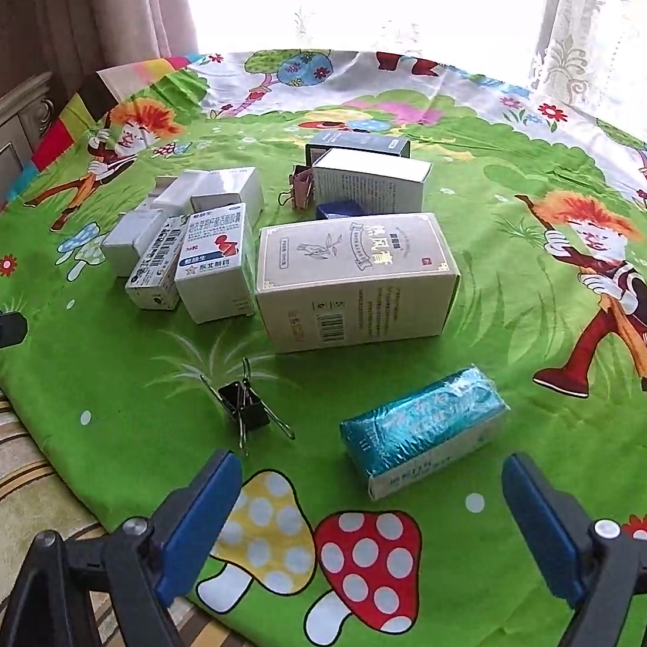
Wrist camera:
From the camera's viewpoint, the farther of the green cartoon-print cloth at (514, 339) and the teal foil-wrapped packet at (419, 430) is the green cartoon-print cloth.
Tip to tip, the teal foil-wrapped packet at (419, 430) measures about 7.0 centimeters.
